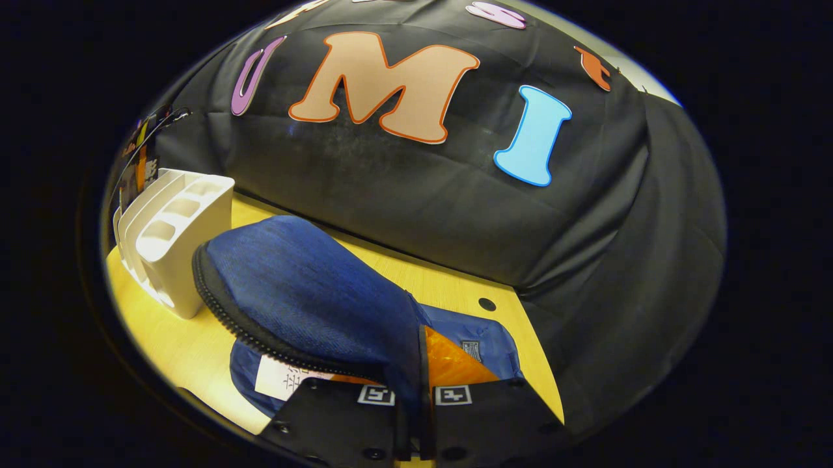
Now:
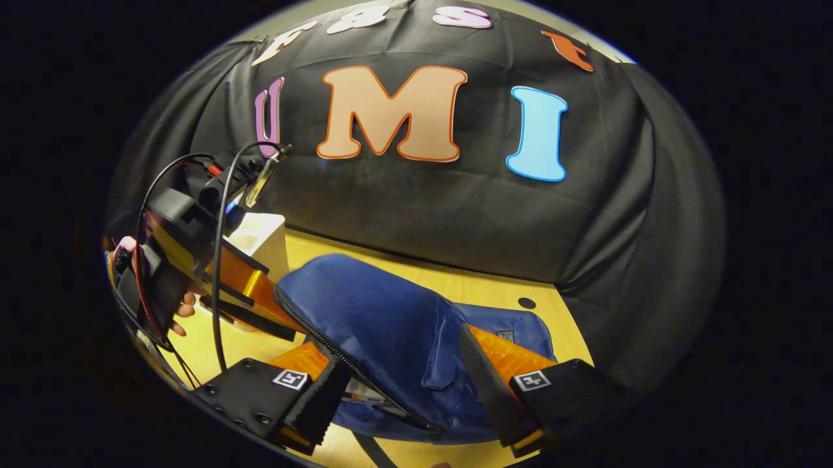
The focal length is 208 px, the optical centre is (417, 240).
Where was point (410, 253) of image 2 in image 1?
[368, 236]
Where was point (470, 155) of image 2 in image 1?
[457, 142]
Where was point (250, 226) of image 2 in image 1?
[195, 189]
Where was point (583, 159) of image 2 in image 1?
[571, 170]
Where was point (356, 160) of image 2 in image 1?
[330, 126]
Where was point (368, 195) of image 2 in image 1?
[334, 167]
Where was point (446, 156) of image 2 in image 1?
[431, 138]
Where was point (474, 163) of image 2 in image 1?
[459, 151]
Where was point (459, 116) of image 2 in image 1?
[457, 100]
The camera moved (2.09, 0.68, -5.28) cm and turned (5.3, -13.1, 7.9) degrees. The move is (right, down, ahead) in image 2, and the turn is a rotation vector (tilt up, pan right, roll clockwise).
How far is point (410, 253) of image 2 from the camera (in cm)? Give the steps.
Same point in image 1: (368, 236)
Lens distortion: small
Without the rotation = (368, 236) rotated by (-5.3, 13.1, -7.9) degrees = (417, 259)
Parallax in x = 417 - 410 = 7 px, too small to triangulate
Estimated depth ≈ 60.4 cm
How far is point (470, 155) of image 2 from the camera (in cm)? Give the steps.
Same point in image 1: (457, 142)
Lens distortion: too large to triangulate
Estimated depth ≈ 45.8 cm
